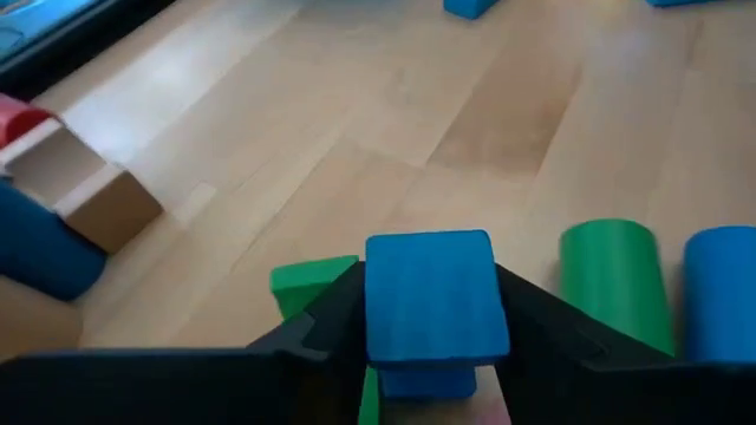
Q: Can I get the width of the blue block at [434, 311] in cm?
A: 2.9
Q: Distance from the blue block at [434, 311] to the green cylinder at [612, 281] in cm?
A: 6.6
Q: What depth does the camera see the green block at [300, 279] at in cm?
A: 12.2
